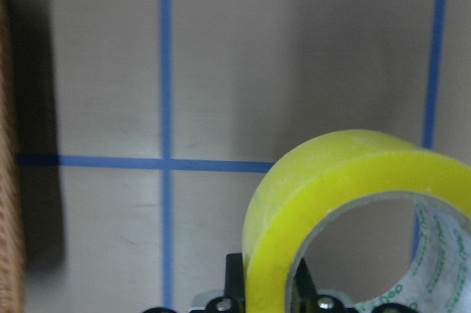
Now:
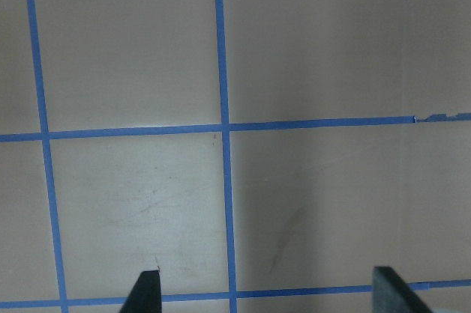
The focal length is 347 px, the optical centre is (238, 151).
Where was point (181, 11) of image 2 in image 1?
[382, 5]
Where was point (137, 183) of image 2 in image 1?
hidden
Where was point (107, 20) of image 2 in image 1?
[273, 7]
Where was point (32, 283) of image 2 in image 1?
out of view
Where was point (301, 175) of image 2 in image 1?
out of view
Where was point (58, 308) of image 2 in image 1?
out of view
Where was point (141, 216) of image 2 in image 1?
hidden
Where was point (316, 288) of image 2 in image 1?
out of view
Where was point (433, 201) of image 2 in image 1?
out of view
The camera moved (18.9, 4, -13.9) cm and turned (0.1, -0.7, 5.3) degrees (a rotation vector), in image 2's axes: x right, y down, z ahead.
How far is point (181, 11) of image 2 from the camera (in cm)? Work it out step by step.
Match in image 1: (382, 5)
Lens distortion: small
Corrected for the turn = (382, 5) rotated by (-0.1, 0.7, -5.3) degrees = (373, -8)
Shift in x = 373 - 181 = 192 px
Pixels from centre = 373 - 238 = 135 px
Depth = (focal length * move right - pixels from centre * move ahead) / shift = (347 * 18.9 - 135 * (-13.9)) / 192 = (6558.3 - (-1876.5)) / 192 = 8434.8 / 192 = 43.9 cm
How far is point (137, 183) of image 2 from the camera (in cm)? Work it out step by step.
Match in image 1: hidden, so can't triangulate
Depth: about 47.2 cm
